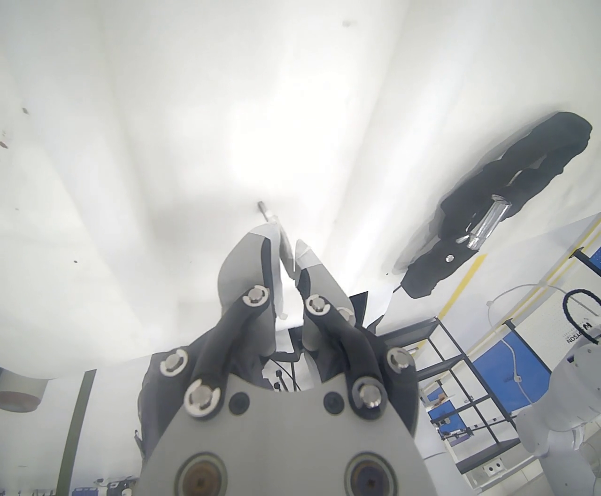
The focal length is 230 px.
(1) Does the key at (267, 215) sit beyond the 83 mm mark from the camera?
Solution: Yes
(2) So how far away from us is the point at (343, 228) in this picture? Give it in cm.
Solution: 19.2
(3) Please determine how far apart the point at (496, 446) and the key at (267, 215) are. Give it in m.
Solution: 2.599
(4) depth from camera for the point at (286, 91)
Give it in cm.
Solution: 10.8
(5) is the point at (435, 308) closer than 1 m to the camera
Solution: No
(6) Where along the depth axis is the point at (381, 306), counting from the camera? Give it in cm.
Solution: 90.5
